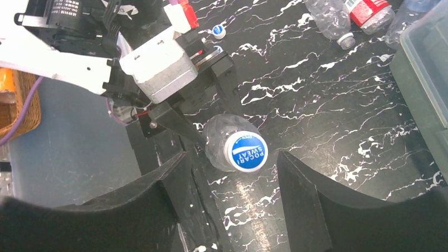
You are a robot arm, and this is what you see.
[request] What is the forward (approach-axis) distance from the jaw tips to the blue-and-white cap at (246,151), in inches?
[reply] I'd say 0.6 in.
